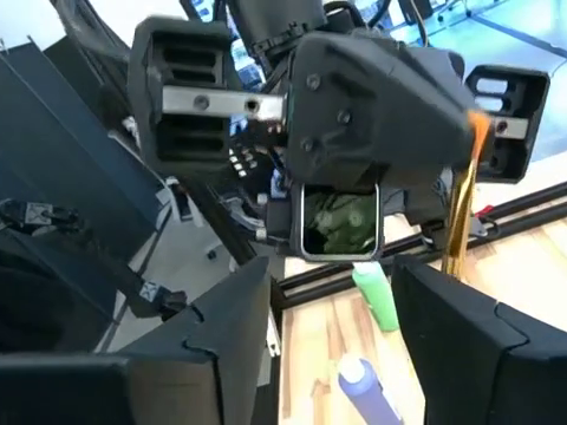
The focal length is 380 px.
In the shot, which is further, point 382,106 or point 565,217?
point 565,217

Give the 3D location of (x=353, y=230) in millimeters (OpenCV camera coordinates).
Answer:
(37, 9, 197)

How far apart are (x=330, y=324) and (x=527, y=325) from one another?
71.7 centimetres

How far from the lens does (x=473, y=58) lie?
10.876 ft

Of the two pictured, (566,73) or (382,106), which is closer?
(382,106)

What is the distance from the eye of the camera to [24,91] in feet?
9.450

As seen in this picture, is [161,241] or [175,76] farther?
[161,241]

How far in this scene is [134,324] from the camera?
2679 millimetres

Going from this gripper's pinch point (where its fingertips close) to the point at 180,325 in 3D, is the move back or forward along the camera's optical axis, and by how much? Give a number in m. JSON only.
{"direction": "back", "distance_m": 0.041}

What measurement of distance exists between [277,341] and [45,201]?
261.5cm

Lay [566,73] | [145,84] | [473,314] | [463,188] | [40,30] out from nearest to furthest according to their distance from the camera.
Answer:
1. [473,314]
2. [463,188]
3. [145,84]
4. [566,73]
5. [40,30]

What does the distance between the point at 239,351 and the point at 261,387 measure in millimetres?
705

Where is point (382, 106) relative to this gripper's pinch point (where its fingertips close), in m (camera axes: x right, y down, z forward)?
(0.015, -0.051, 0.010)

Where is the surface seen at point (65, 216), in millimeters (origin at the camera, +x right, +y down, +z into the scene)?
(-383, 7, 691)

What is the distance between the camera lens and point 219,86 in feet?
0.533

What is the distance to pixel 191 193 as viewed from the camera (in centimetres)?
66.0

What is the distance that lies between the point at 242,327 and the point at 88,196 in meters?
3.404

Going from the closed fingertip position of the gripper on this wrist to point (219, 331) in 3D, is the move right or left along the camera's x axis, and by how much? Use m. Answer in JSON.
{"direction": "left", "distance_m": 0.027}

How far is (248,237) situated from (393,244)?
1.030ft

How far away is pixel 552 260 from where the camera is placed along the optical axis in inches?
24.60

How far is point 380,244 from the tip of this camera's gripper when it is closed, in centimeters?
9.5

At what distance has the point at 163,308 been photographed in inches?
33.17

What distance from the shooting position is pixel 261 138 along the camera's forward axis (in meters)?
0.171

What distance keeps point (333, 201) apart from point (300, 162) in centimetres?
5.0

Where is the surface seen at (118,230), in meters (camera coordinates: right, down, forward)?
(-1.384, 0.153, 3.293)

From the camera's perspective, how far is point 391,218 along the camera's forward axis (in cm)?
88.9

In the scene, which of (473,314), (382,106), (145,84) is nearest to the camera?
(473,314)
